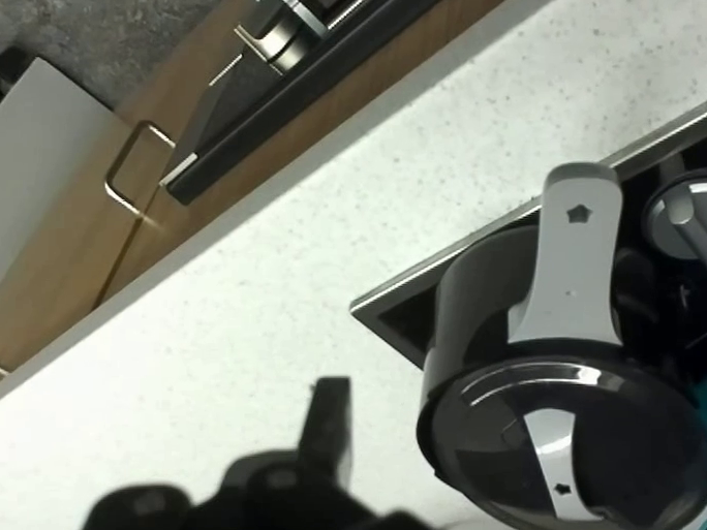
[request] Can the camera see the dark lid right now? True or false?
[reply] true
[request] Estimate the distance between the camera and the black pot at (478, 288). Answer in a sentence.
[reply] The black pot at (478, 288) sits about 0.298 m away.
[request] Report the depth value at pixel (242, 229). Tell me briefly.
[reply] Roughly 0.366 m.
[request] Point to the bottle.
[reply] The camera can't see the bottle from here.
